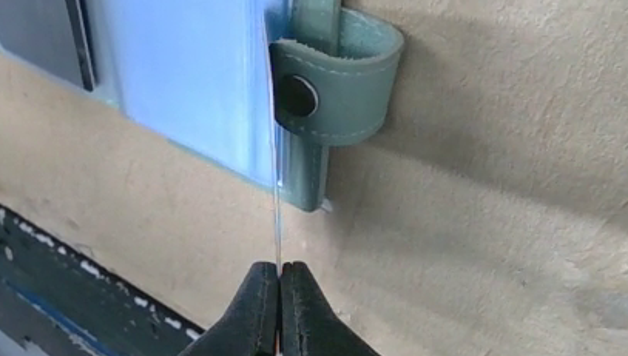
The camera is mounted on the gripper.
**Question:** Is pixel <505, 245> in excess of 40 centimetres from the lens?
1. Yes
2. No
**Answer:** 2.

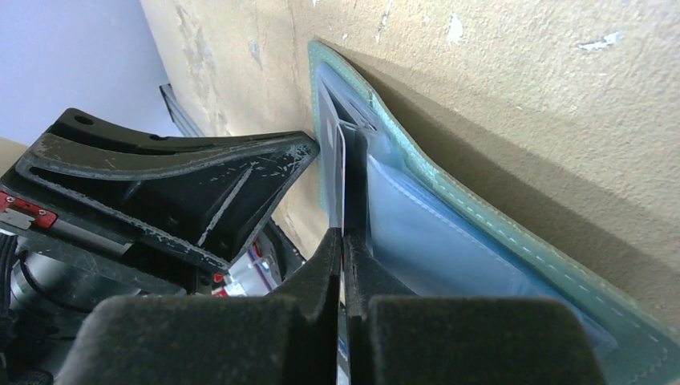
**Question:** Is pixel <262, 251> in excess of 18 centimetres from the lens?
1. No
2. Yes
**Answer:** 2.

